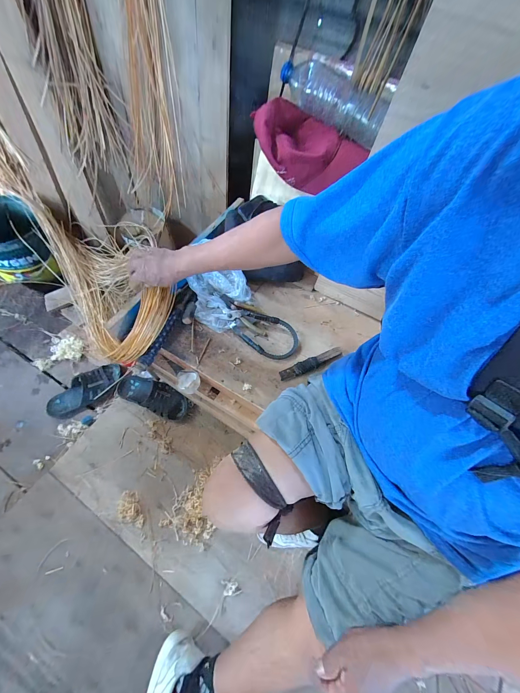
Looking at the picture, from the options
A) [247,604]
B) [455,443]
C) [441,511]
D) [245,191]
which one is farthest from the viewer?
[245,191]

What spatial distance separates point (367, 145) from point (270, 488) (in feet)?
2.392

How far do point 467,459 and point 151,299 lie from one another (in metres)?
0.549

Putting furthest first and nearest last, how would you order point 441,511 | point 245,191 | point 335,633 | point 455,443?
point 245,191 → point 335,633 → point 441,511 → point 455,443

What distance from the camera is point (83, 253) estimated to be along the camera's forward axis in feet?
3.498

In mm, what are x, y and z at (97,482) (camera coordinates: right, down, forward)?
(-465, 390, 709)

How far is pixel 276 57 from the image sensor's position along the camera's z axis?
57.9 cm

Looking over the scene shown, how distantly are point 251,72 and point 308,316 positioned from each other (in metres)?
0.702

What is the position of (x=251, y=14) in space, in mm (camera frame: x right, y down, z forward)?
(-19, -742, 554)

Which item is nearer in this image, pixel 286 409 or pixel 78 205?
pixel 286 409

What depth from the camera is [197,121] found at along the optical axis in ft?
2.360

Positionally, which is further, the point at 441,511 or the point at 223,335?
the point at 223,335

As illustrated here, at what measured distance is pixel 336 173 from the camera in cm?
58.7

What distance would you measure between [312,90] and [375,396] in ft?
2.144

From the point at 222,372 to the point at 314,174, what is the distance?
1.667 ft

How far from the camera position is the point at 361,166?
23.9cm

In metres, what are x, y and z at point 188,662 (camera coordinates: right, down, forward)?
(-0.146, 0.646, 0.508)

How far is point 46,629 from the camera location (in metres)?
0.566

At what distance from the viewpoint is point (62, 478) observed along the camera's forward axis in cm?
71.7

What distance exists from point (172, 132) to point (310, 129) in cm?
37.6

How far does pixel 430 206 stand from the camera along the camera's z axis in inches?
7.65

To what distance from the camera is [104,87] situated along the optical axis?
2.206 feet

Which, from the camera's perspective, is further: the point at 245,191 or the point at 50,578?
the point at 245,191
